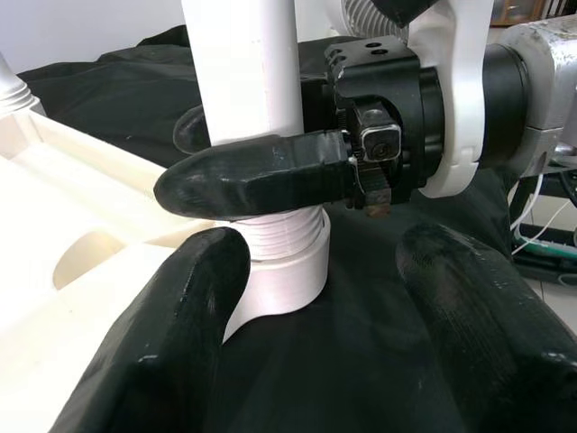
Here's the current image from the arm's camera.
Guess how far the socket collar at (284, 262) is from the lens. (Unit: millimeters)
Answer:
183mm
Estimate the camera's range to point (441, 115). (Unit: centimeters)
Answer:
12.0cm
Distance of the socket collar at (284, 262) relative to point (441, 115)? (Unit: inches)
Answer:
3.9in
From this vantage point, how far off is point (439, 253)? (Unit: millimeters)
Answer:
79mm
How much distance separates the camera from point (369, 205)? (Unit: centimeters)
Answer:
11.8cm
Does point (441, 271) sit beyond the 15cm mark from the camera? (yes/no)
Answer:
no
